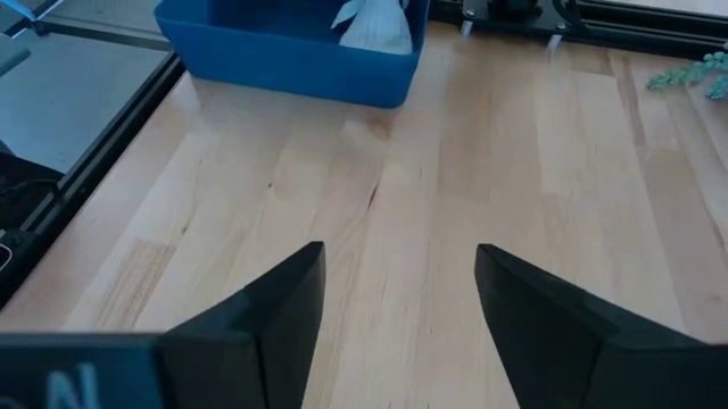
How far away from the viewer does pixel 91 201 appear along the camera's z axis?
1.004 ft

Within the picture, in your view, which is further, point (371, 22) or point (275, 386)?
point (371, 22)

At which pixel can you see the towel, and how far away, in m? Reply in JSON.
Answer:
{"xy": [375, 23], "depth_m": 0.380}

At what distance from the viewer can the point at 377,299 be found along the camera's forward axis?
0.268m

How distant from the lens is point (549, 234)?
303 millimetres

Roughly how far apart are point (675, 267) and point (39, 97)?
1905 millimetres

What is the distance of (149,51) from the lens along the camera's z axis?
5.183 feet

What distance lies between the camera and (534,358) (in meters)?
0.077

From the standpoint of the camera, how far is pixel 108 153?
33.4cm

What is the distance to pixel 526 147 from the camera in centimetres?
35.7

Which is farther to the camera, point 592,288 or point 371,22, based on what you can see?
point 371,22

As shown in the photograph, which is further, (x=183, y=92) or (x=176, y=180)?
(x=183, y=92)

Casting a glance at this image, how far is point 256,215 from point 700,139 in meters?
0.442

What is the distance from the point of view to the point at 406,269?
0.282 metres

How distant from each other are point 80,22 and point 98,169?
1897 millimetres

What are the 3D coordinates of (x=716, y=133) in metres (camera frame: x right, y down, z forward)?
(0.364, -0.071, 0.376)

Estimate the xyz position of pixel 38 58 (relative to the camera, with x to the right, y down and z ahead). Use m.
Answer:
(-1.351, -0.604, 1.530)

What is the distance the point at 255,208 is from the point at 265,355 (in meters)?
0.256
